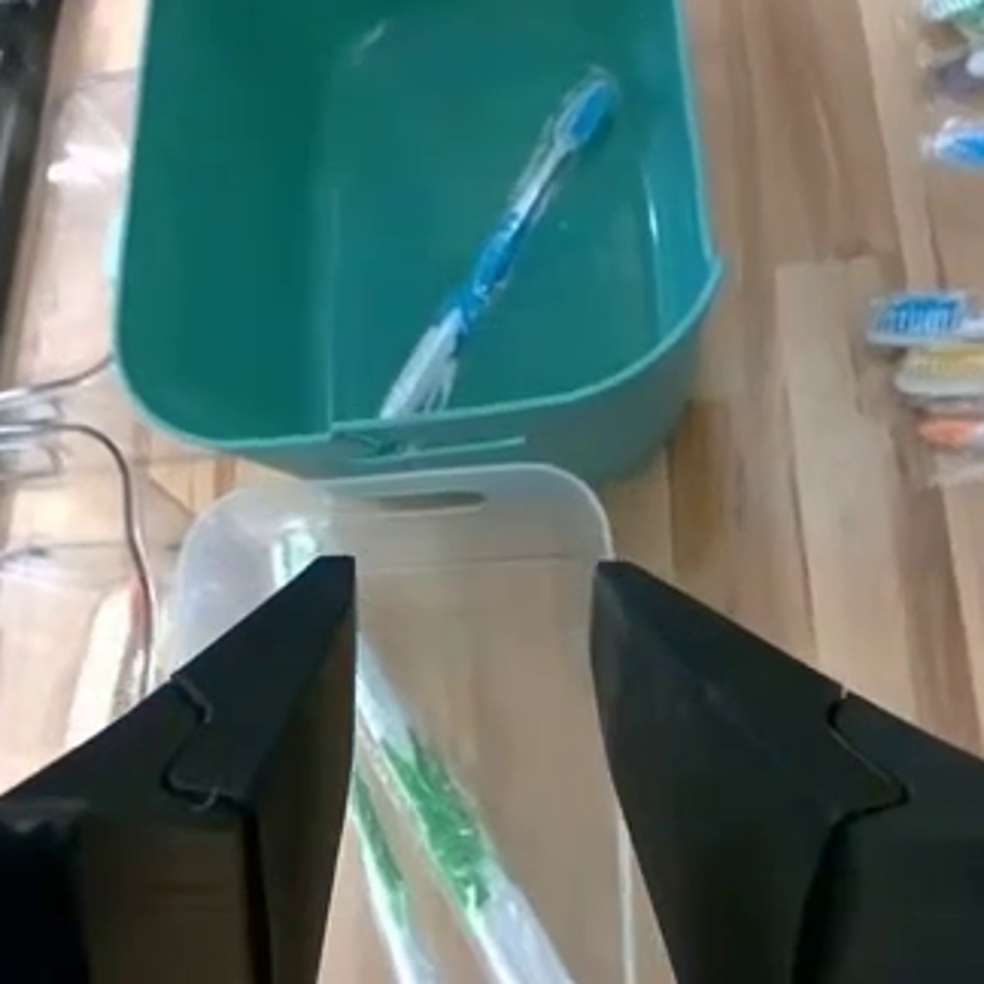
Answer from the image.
Can you confirm whether the blue toothbrush @ (505, 232) is to the right of the gripper? -> yes
Where is the green toothbrush @ (420, 806) vertically in the frame compared to the blue toothbrush @ (505, 232), up or down? -> down
Does a 43 centimetres forward stroke of the gripper carry the fingertips past the green toothbrush @ (420, 806)? -> yes
